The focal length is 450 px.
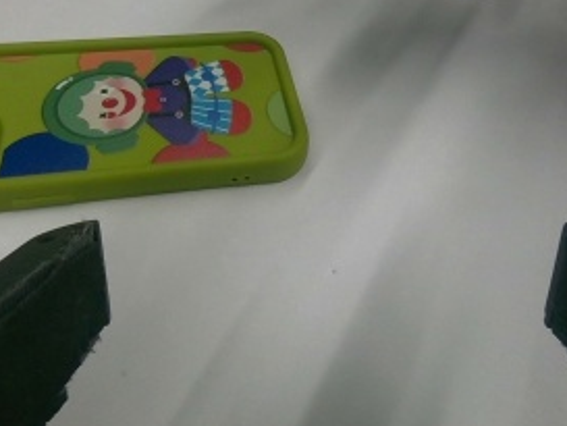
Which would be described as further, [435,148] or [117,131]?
[435,148]

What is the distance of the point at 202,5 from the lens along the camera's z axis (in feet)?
0.756

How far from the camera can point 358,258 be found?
0.159m

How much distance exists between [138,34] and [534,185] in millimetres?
191

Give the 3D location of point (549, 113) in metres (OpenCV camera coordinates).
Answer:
(0.126, -0.047, 0.211)

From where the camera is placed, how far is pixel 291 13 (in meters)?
0.234

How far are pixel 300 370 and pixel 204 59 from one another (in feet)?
0.430

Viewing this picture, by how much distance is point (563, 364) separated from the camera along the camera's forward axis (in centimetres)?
14.5

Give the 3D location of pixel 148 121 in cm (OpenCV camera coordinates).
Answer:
(-5.1, -3.4, 16.9)

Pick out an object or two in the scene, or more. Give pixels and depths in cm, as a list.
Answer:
- case (86, 119): 16.7 cm

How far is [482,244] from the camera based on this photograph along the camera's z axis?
16.7 cm

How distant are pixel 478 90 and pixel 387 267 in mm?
112

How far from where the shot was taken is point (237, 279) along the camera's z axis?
0.494 feet

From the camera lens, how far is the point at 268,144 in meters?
0.169

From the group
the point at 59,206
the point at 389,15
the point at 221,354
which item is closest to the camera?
the point at 221,354

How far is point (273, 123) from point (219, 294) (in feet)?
0.226

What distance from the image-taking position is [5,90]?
0.172m

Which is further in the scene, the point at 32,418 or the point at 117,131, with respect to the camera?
the point at 117,131
